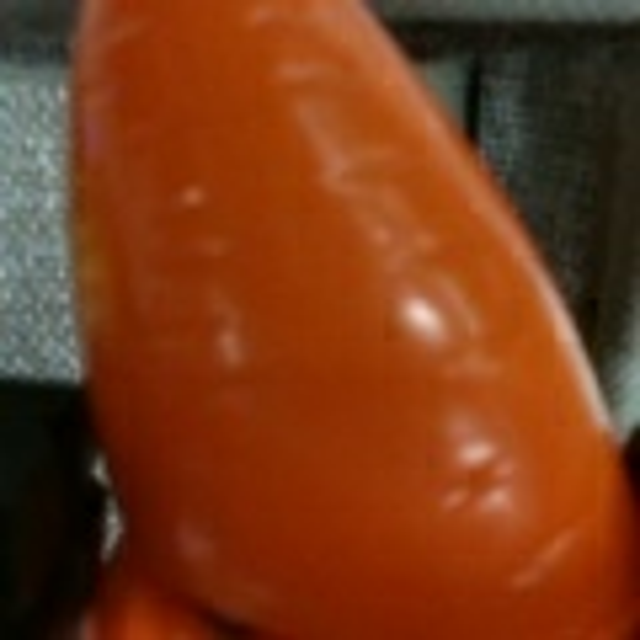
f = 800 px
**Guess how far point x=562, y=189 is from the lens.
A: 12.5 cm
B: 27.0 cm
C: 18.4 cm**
B

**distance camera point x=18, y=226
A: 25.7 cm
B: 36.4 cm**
A

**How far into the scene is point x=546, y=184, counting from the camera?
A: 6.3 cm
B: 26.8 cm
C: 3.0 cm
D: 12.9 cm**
B

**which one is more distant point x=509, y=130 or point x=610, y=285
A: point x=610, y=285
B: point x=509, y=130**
A

